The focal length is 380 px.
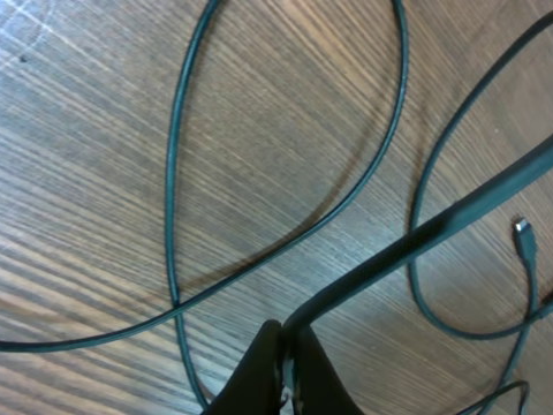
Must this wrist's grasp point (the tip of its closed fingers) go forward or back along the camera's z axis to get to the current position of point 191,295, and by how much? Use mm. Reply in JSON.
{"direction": "forward", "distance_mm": 70}

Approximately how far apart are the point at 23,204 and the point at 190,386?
0.358 feet

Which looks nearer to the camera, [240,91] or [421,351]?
[240,91]

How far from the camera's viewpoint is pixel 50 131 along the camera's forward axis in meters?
0.13

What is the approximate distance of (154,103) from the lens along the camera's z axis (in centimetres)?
13.8

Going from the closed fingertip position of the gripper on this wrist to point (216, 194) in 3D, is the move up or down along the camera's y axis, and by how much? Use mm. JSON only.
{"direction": "up", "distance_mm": 39}

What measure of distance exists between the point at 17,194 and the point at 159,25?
76 millimetres

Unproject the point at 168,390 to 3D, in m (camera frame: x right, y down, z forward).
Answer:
(-0.050, 0.085, 0.175)

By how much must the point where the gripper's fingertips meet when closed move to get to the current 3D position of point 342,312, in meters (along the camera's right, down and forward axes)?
(0.033, 0.023, 0.104)

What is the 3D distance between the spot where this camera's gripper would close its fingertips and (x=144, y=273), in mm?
83

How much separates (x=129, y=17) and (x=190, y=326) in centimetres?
12.6

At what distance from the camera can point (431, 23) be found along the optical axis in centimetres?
16.9

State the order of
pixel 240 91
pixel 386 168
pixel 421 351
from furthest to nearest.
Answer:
pixel 421 351
pixel 386 168
pixel 240 91

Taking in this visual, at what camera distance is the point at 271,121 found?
6.12 inches

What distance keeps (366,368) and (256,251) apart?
0.359ft

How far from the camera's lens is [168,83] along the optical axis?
0.14 meters

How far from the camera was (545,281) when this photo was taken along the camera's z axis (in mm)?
260

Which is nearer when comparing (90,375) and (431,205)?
(90,375)

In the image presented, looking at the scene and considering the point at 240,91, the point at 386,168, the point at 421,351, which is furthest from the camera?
the point at 421,351

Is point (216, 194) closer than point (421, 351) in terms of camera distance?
Yes

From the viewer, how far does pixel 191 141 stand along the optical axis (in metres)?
0.15

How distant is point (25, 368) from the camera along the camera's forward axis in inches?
5.89

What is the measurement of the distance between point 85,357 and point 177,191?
0.08 meters

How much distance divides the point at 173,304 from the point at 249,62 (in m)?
0.10

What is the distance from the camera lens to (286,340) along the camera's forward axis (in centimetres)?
8.5

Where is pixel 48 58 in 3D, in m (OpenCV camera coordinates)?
(-0.074, -0.049, 0.123)

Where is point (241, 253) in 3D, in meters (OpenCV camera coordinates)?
(-0.016, 0.020, 0.168)
